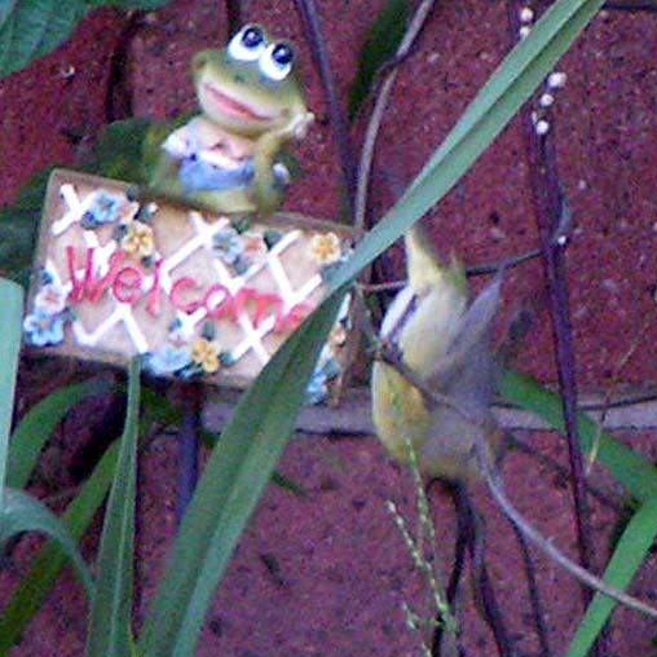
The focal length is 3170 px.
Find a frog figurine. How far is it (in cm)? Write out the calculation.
Position in the image: (237, 128)
Opposite edges: (204, 207), (273, 39)
Span in the image = sqrt((273 - 204)^2 + (207 - 39)^2) = 182 px
Actual span ≈ 8.3 cm
Depth = focal length * actual span / span in the image = 3170 * 8.3 / 182 = 144.6 cm
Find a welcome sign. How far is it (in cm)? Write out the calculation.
Position in the image: (176, 285)
Opposite edges: (36, 264), (347, 308)
Span in the image = sqrt((347 - 36)^2 + (308 - 264)^2) = 314 px
Actual span ≈ 14.4 cm
Depth = focal length * actual span / span in the image = 3170 * 14.4 / 314 = 145.4 cm
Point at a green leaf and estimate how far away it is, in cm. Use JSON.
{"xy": [115, 558], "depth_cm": 132.5}
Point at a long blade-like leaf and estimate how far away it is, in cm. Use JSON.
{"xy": [229, 495], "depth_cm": 132.9}
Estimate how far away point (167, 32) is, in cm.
182.8
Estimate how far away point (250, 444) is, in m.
1.32
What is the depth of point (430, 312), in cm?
145.6
